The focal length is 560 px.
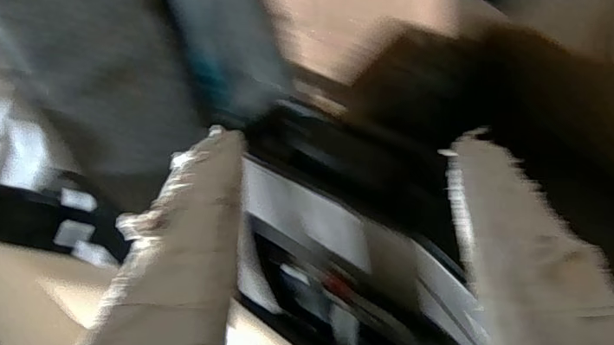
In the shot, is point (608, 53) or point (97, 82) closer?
point (608, 53)

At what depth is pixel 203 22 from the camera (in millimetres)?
829

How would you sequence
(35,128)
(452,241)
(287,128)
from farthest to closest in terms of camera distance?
(35,128) → (287,128) → (452,241)

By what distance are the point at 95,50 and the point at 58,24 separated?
0.188 feet

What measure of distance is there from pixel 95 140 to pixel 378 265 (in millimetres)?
511

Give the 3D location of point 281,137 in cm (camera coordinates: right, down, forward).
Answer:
(-2.3, -3.2, 51.9)

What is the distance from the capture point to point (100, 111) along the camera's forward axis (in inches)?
30.77

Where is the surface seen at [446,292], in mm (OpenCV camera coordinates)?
(99, 86, 394)

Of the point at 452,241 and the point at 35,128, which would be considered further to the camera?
the point at 35,128

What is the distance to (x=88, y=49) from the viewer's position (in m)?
0.743

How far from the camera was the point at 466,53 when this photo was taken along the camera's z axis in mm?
584

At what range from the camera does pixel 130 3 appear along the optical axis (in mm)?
758

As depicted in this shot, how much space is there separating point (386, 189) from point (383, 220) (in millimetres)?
36

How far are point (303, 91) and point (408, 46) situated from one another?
0.778 feet

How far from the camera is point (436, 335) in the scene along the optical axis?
440mm

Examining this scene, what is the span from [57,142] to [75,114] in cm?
4.5

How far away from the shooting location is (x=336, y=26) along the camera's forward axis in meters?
0.720

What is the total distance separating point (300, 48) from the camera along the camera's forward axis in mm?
804

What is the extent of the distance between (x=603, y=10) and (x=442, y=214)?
219 mm

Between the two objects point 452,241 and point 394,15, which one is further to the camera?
point 394,15

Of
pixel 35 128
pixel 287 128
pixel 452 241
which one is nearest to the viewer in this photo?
pixel 452 241

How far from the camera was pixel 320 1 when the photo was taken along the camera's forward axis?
71.3 centimetres

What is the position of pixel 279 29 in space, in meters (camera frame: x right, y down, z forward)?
(-0.039, -0.201, 0.799)
